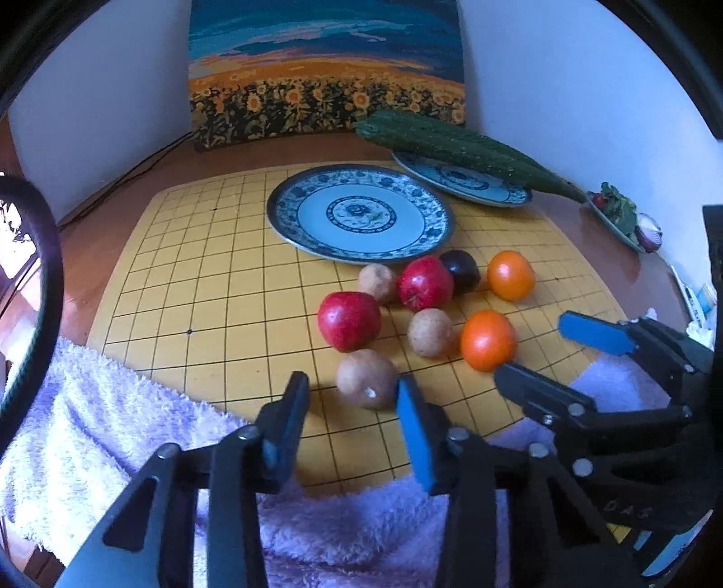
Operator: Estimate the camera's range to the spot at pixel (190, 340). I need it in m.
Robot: 0.138 metres.
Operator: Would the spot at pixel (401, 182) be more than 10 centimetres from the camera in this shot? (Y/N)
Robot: Y.
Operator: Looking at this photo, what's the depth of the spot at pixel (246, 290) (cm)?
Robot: 16.3 centimetres.
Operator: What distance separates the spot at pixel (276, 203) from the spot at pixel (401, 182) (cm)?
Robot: 12.0 centimetres.
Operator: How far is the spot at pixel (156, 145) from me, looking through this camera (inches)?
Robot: 12.9 inches.
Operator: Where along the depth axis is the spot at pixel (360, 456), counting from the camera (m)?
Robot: 0.108 metres.
